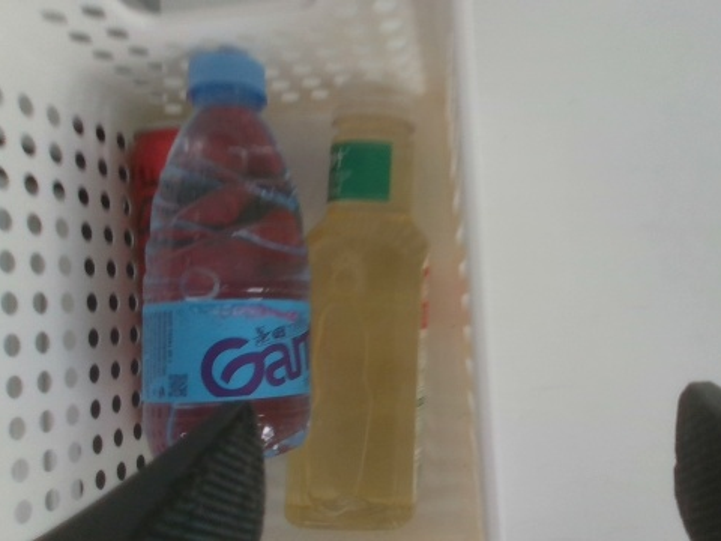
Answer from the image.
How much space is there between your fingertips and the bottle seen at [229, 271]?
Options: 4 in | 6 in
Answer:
6 in
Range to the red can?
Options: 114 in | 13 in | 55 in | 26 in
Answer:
13 in
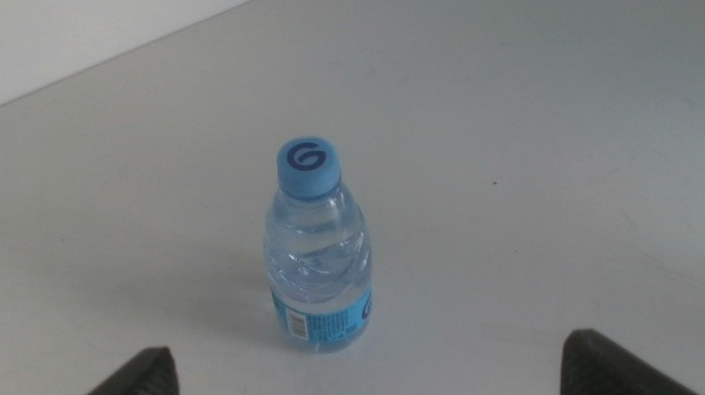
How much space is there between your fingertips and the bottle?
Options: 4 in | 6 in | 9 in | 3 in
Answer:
9 in
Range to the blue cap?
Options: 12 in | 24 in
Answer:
12 in
